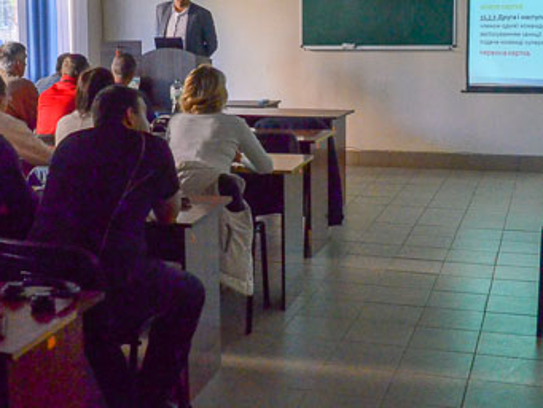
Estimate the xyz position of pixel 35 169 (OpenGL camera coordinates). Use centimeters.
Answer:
(-120, 17, -439)

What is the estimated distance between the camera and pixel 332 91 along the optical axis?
29.2 feet

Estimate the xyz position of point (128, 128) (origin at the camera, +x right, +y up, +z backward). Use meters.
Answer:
(-0.48, 0.26, -2.92)

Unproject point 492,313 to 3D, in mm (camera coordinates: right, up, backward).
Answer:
(1113, -545, -4467)

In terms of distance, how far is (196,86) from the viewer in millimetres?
4102

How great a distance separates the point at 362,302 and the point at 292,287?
15.2 inches

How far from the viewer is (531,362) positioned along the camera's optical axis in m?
3.84

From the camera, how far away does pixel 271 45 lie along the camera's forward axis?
8.99 meters

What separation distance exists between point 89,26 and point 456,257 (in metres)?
5.38

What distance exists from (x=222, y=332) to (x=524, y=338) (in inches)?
55.9

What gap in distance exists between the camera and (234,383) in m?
3.65

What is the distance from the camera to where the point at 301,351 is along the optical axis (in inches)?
158

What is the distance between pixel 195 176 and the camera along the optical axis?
393 cm

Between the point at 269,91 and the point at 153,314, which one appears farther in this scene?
the point at 269,91

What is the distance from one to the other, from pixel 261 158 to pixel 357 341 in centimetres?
97

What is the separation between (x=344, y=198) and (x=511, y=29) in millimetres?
2646

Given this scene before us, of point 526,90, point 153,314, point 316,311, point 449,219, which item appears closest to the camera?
point 153,314

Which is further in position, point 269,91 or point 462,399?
point 269,91

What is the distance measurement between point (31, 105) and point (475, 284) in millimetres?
2928

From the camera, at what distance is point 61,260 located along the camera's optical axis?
2781mm

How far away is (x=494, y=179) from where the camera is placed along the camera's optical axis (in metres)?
8.09

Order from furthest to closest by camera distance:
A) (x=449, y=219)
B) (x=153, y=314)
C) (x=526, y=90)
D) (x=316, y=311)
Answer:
(x=526, y=90) → (x=449, y=219) → (x=316, y=311) → (x=153, y=314)
